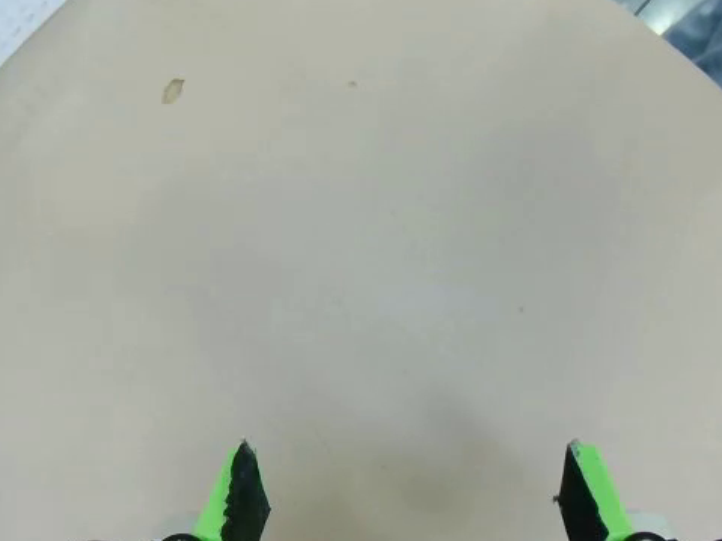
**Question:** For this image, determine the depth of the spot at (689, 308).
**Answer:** Estimated at 270 millimetres.

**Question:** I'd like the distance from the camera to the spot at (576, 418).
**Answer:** About 253 millimetres from the camera.

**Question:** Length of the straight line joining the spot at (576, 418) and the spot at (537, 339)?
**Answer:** Straight line: 45 millimetres.

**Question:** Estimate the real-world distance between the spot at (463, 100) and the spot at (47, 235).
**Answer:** I'd say 234 millimetres.

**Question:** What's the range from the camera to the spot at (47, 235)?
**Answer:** Maybe 256 millimetres.

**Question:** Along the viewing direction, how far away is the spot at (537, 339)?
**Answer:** Roughly 261 millimetres from the viewpoint.

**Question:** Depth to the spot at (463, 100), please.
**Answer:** About 286 millimetres from the camera.

